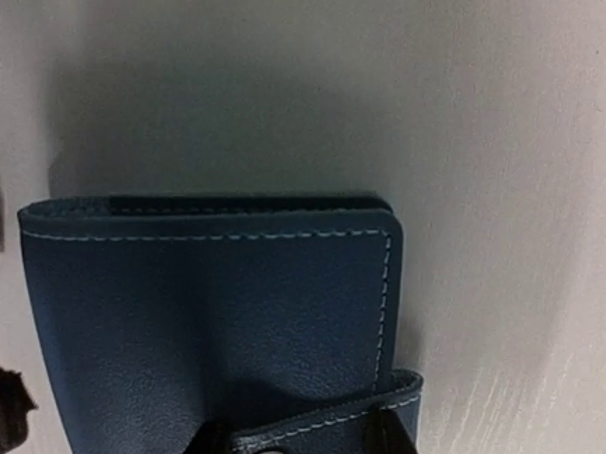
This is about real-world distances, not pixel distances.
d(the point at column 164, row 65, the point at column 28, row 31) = 3 cm
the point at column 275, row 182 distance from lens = 9 cm
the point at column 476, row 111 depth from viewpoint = 9 cm
